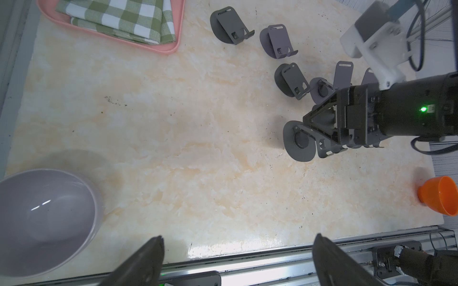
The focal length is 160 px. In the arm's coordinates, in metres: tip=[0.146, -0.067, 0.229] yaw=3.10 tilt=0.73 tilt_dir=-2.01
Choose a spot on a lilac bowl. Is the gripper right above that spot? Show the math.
Lilac bowl: at (45, 217)
Going straight down, the gripper lands at: (195, 203)
Gap right in the image ≈ -0.209 m
Gap up in the image ≈ -0.010 m
Image right, in the arm's axes = (cos(yaw), sin(yaw)) = (cos(3.10), sin(3.10)) = (-0.999, 0.042)
Image up, in the arm's axes = (-sin(yaw), cos(yaw)) = (-0.042, -0.999)
Move = gap right * image right + gap up * image up = -0.209 * (-0.999, 0.042) + (-0.010) * (-0.042, -0.999) = (0.209, 0.001) m
Goal = tip + move = (0.146, -0.067) + (0.209, 0.001) = (0.355, -0.066) m
Length of the move = sqrt(0.209^2 + 0.001^2) = 0.209 m
Lined up (within 0.02 m)? 0.209 >= 0.02, so no
